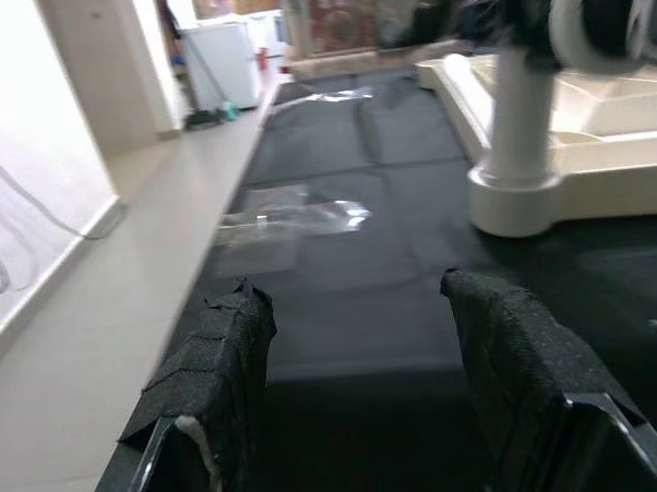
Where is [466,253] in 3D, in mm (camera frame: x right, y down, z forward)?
(88, 5, 283)

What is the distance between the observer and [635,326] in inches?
8.26

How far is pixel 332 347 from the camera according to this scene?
0.23 meters

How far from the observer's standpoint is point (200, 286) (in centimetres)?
29.5

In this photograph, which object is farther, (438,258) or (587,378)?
(438,258)

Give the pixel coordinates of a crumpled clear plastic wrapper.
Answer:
(289, 218)

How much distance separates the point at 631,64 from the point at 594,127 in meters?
0.21

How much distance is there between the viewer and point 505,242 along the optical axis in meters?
0.29

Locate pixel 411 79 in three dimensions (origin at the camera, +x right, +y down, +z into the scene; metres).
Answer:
(0.152, -0.303, 0.810)

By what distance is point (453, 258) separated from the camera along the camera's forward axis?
280 mm

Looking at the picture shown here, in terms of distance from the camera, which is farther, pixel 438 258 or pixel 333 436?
pixel 438 258

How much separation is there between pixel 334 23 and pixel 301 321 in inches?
47.06

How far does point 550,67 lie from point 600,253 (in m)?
0.11

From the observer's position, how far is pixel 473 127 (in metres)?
0.42

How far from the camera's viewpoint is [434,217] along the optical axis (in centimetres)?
33.0

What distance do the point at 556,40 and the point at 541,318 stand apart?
204 mm

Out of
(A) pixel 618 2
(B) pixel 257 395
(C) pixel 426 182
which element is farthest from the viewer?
(C) pixel 426 182

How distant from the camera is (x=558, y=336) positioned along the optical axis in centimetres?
6.9
